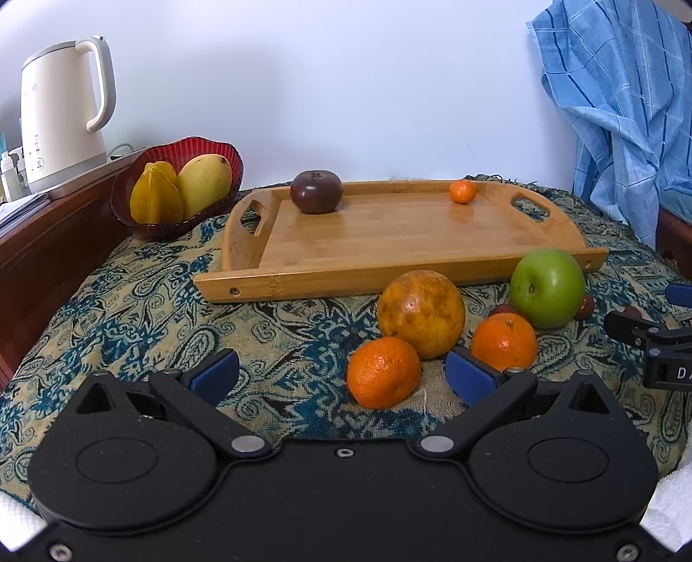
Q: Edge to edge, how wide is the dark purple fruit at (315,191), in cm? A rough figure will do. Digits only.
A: 6
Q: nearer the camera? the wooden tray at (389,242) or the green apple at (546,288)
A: green apple
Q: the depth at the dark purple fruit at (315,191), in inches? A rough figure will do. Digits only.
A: 15
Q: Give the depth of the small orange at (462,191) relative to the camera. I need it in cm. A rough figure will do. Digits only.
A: 40
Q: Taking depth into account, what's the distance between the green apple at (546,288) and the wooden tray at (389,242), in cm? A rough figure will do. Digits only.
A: 16
